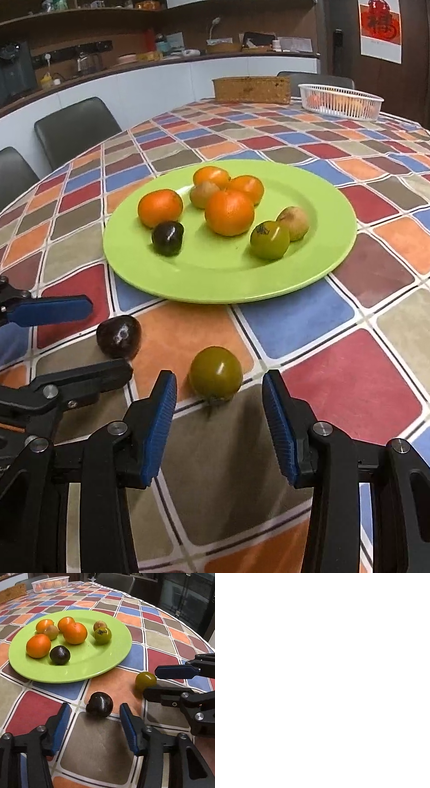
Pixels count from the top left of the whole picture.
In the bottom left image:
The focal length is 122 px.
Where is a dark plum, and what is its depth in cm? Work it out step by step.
Position in the image: (99, 704)
Edge pixels: (94, 717), (106, 693)
Span in pixels = √((106 - 94)² + (717 - 693)²) = 27 px
True span ≈ 2.7 cm
Distance = focal length · true span / span in pixels = 122 · 2.7 / 27 = 12.2 cm
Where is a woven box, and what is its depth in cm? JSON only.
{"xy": [9, 593], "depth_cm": 52.6}
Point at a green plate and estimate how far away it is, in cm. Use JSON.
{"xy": [116, 656], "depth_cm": 16.4}
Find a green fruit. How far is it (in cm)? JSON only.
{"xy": [145, 681], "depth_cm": 13.3}
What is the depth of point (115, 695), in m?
0.145
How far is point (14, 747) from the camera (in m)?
0.056
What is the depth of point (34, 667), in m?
0.150
